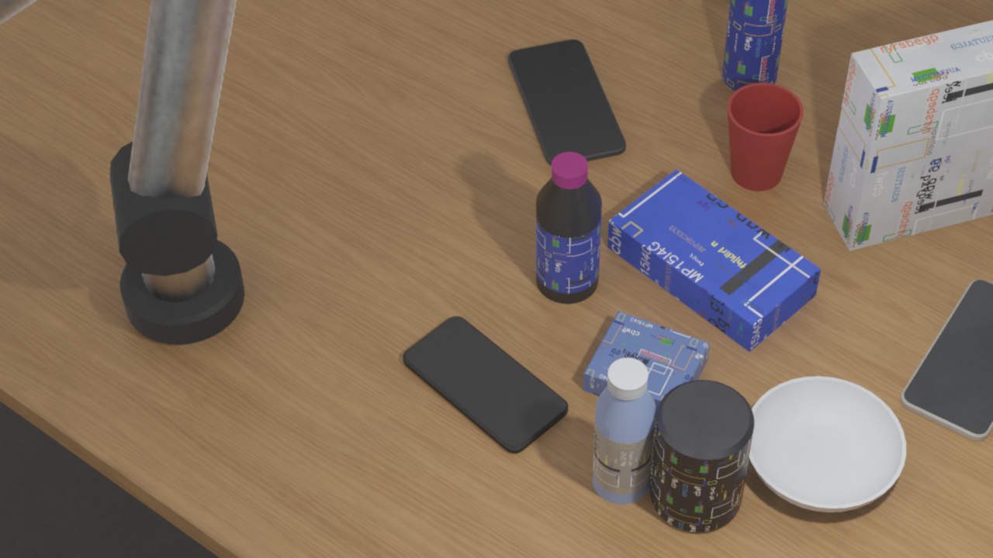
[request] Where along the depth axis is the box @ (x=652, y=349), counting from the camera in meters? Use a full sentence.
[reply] From the viewpoint of this photo, the box @ (x=652, y=349) is 1.48 m away.
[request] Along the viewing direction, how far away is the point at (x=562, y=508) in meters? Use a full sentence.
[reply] Along the camera's viewing axis, the point at (x=562, y=508) is 1.41 m out.
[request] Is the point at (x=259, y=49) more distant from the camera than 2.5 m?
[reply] No
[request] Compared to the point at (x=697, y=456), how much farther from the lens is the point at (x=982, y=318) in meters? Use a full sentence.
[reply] With the point at (x=697, y=456) set to zero depth, the point at (x=982, y=318) sits at 0.20 m.
